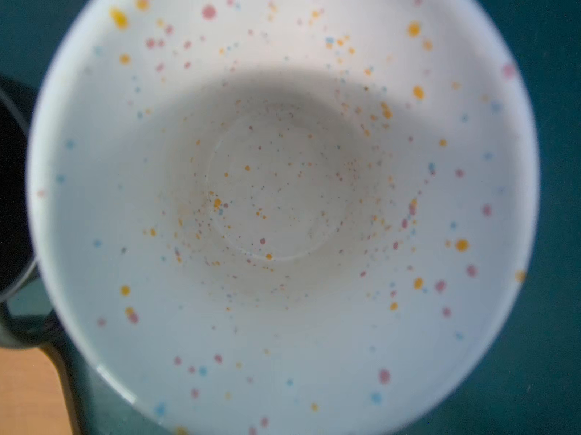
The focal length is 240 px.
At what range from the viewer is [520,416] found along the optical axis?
254 mm

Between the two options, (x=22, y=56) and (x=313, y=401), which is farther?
(x=22, y=56)

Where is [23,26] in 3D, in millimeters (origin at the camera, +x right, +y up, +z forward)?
(-189, 126, 150)

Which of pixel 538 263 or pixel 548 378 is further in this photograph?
pixel 548 378

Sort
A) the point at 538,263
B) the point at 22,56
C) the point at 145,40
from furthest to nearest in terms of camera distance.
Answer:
1. the point at 538,263
2. the point at 22,56
3. the point at 145,40

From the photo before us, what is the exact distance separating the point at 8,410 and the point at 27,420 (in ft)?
0.056

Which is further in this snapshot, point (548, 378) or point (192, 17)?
point (548, 378)

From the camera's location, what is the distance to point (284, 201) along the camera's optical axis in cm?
12.7

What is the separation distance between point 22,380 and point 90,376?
2.13 inches

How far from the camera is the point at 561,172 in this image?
21.3 centimetres

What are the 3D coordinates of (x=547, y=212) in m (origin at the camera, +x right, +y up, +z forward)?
(0.210, 0.004, 0.218)

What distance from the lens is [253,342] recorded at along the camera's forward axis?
0.215 feet

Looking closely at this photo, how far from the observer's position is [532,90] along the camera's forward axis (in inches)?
7.75

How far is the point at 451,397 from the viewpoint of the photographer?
0.243m

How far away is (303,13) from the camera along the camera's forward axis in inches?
1.78

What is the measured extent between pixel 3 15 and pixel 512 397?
0.501 metres

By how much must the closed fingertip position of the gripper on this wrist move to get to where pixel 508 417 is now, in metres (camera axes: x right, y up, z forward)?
(0.206, -0.126, 0.155)

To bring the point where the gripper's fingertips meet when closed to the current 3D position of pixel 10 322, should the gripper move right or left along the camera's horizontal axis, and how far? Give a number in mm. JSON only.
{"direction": "left", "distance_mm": 117}

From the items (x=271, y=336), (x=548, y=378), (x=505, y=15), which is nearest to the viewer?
(x=271, y=336)

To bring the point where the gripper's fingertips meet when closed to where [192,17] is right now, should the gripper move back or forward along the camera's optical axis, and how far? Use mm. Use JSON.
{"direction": "back", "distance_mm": 55}

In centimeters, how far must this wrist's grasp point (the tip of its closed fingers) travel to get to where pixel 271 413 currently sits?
4.7

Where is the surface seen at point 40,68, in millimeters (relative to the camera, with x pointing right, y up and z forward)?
(-182, 101, 156)

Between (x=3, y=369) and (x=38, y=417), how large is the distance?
0.049 meters

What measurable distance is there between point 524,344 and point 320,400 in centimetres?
27.9

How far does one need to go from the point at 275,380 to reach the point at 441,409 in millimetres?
264

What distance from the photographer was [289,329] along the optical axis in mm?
72

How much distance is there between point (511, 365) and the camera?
0.243m
